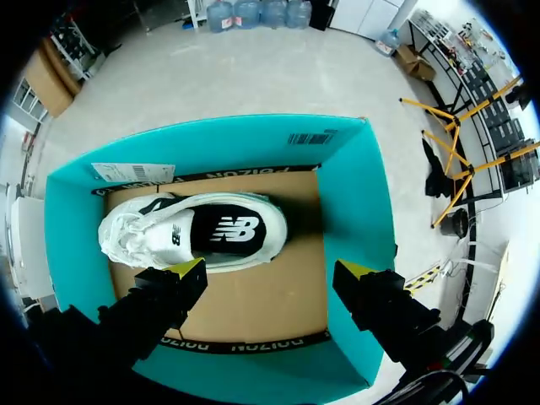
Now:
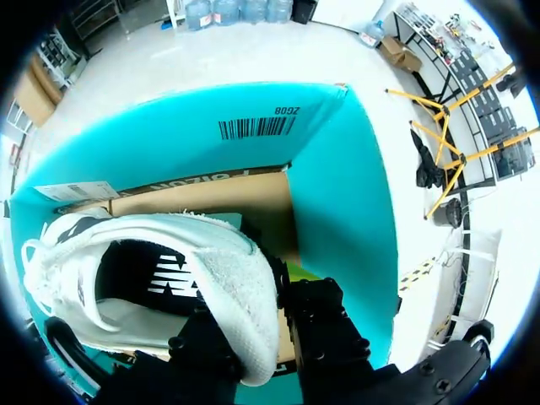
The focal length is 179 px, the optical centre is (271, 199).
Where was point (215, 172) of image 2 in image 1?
[263, 167]
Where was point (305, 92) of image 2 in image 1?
[340, 123]
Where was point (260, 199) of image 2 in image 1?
[295, 191]
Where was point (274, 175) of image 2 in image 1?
[306, 173]
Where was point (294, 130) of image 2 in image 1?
[330, 142]
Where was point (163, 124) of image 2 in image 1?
[250, 131]
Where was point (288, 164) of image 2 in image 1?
[318, 165]
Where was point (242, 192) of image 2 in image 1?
[281, 185]
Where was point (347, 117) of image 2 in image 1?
[363, 139]
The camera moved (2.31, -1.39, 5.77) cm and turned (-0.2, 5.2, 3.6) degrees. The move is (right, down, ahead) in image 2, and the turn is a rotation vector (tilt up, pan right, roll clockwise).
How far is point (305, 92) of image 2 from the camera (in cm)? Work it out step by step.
Same point in image 1: (340, 123)
Lens distortion: too large to triangulate
Estimated depth ≈ 7.0 cm
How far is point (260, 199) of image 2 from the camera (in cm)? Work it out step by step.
Same point in image 1: (295, 191)
Lens distortion: small
With the camera's turn undone = (295, 191) rotated by (0.2, -5.2, -3.6) degrees = (278, 189)
Shift in x = 278 - 260 = 18 px
Pixels from centre = 278 - 271 = 7 px
Depth = (focal length · move right - pixels from centre · move ahead) / shift = (179 · 2.31 - 7 · 5.77) / 18 = (413.49 - 40.39) / 18 = 373.1 / 18 = 20.7 cm
